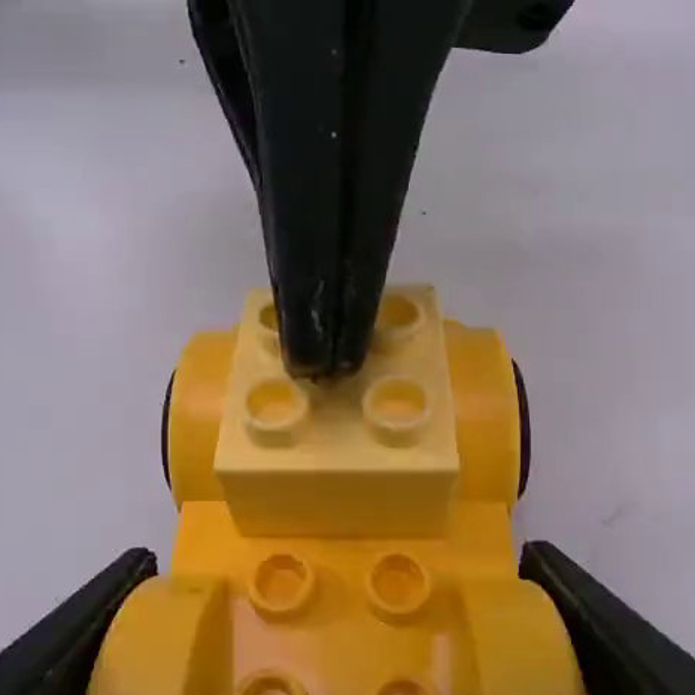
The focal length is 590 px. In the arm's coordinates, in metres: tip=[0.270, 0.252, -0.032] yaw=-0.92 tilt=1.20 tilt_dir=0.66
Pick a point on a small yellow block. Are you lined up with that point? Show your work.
Small yellow block: pixel (354, 455)
Spot straight below the gripper: (344, 579)
Offset right in the picture ~ 0.002 m
Offset up in the picture ~ 0.005 m
Picture right, in the arm's axes = (cos(yaw), sin(yaw)) = (cos(-0.92), sin(-0.92)) = (0.606, -0.796)
Picture up, in the arm's axes = (-sin(yaw), cos(yaw)) = (0.796, 0.606)
Move = offset right * picture right + offset up * picture up = 0.002 * (0.606, -0.796) + 0.005 * (0.796, 0.606) = (0.005, 0.001) m
New position = tip + move = (0.270, 0.252) + (0.005, 0.001) = (0.275, 0.253) m
Distance to move = sqrt(0.005**2 + 0.001**2) = 0.005 m
Lined up (within 0.02 m)? 0.005 < 0.02, so yes
